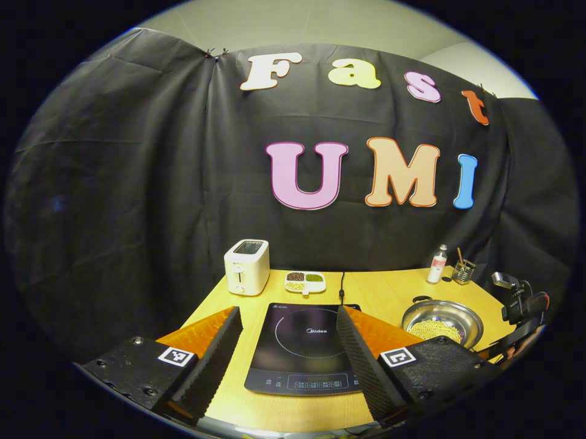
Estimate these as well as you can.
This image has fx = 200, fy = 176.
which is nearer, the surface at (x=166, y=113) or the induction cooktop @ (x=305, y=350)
The induction cooktop @ (x=305, y=350)
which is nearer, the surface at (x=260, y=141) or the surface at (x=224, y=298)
The surface at (x=224, y=298)
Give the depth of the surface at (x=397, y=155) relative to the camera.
64.8 cm
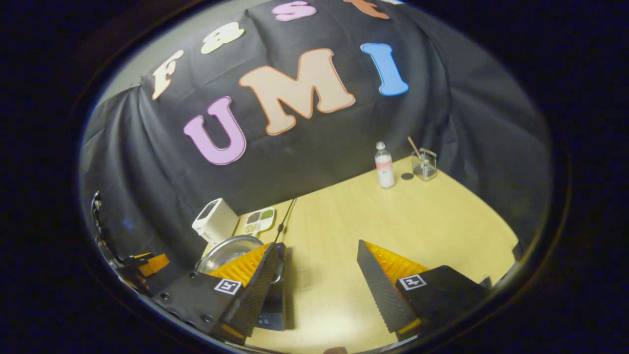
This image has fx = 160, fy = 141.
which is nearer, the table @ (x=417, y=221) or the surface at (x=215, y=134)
The table @ (x=417, y=221)
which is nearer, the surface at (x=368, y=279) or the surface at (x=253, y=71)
The surface at (x=368, y=279)
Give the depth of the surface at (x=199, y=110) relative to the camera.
44.5 cm
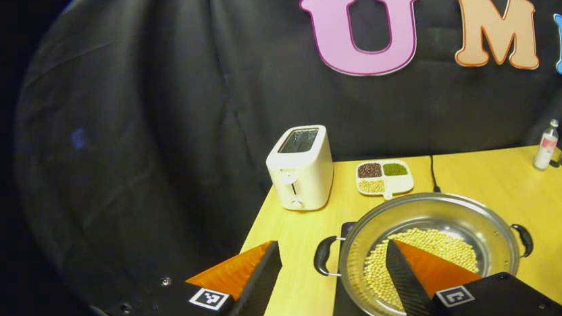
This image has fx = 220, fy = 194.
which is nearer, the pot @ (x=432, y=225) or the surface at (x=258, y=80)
The pot @ (x=432, y=225)
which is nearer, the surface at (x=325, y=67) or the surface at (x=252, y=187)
The surface at (x=325, y=67)
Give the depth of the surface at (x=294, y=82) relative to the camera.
57.4 cm
